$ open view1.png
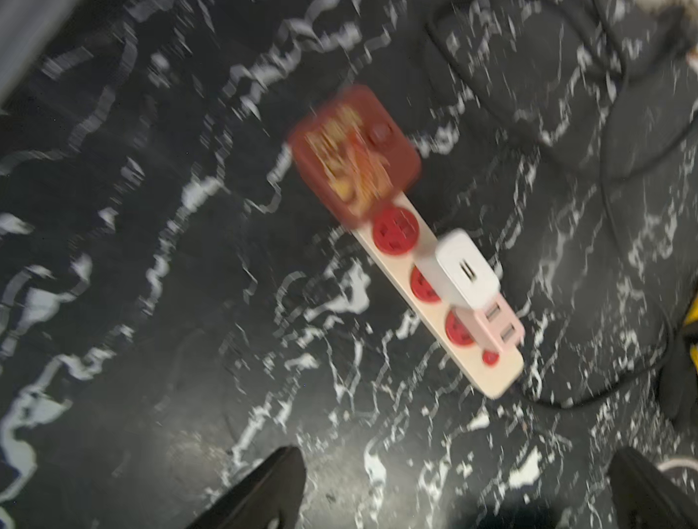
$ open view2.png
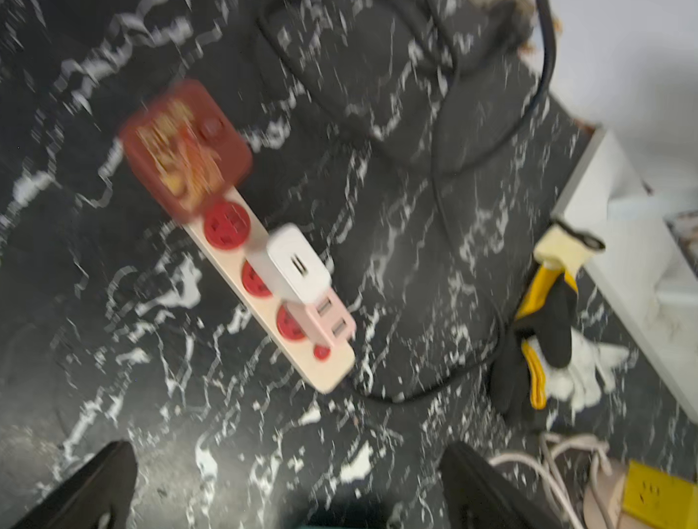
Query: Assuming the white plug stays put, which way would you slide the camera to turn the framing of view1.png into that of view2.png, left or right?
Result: right
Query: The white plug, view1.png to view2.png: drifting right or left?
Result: left
